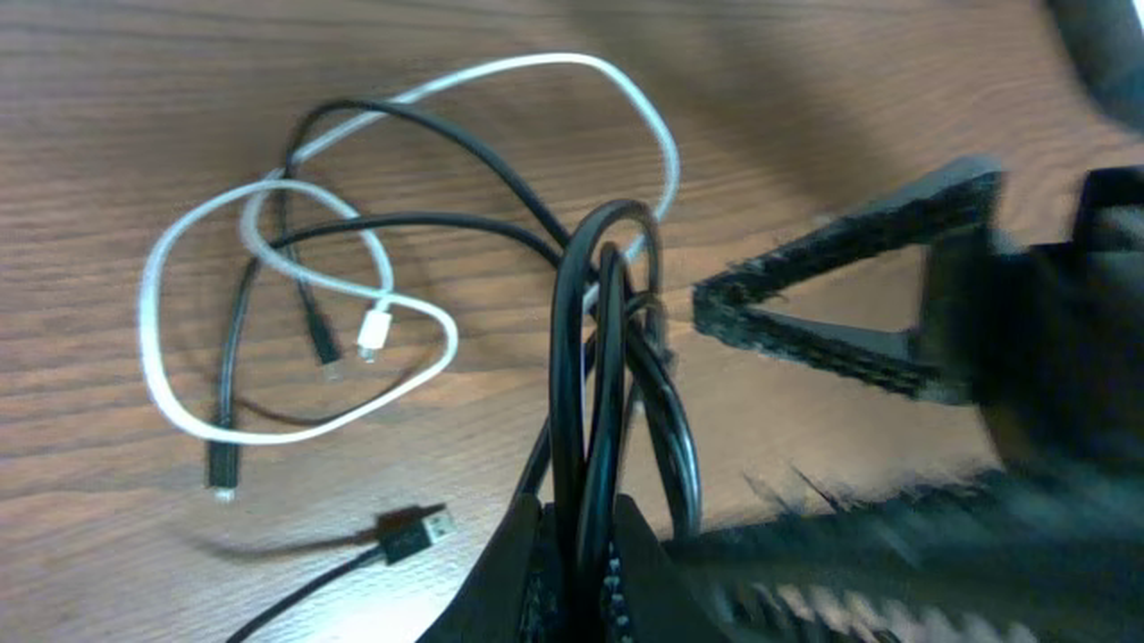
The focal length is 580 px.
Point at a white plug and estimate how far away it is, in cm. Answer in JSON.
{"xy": [379, 320], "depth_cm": 27.8}
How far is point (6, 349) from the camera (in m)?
0.224
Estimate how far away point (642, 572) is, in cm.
6.7
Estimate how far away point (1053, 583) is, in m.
0.060
